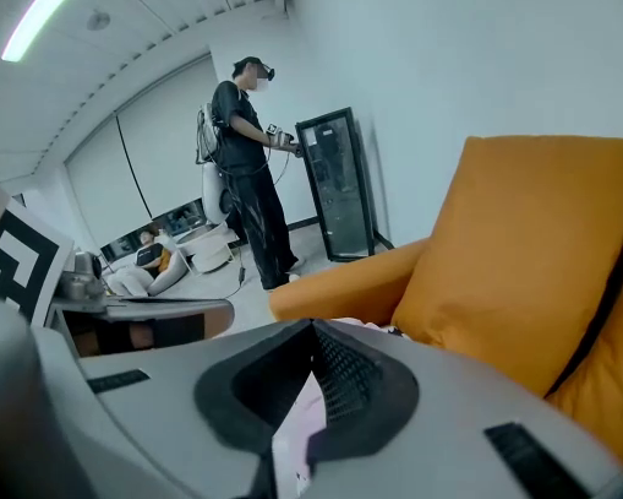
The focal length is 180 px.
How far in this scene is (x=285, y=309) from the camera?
43.2 cm

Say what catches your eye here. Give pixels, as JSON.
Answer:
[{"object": "cloth", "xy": [291, 438]}]

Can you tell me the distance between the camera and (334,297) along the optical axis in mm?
418

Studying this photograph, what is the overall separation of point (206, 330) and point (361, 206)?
1.150 m

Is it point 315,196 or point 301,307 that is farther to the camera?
point 315,196

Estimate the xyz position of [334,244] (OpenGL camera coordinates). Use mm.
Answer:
(178, 36, -1417)

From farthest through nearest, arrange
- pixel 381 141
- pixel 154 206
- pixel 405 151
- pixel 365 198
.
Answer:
1. pixel 154 206
2. pixel 365 198
3. pixel 381 141
4. pixel 405 151

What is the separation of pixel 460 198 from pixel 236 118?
3.814 feet

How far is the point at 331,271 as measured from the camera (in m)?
0.462

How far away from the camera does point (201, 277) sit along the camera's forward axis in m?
1.960

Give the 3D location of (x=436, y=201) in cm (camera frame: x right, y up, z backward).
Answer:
(52.2, 18.9, -66.4)

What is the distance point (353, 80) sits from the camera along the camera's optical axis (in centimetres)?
88.6

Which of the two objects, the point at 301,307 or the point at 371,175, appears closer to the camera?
the point at 301,307

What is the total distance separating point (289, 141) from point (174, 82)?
215.2cm

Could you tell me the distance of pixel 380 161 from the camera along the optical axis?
3.389 ft

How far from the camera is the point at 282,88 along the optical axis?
5.317 feet

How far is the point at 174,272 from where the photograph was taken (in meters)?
2.000

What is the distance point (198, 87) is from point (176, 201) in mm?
1557
